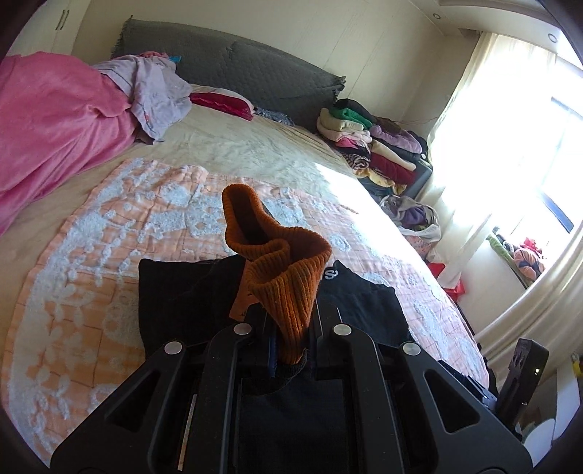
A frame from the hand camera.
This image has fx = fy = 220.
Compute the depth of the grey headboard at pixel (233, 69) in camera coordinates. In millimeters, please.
Its depth is about 1471 mm.
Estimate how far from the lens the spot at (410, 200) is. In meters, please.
It's roughly 1.650 m from the lens.
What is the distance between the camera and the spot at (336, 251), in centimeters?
Looks like 53.4 cm.
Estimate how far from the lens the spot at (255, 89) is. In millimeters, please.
1610 mm.
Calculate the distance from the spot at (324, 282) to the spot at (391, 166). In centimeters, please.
165.4 cm
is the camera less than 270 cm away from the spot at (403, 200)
yep
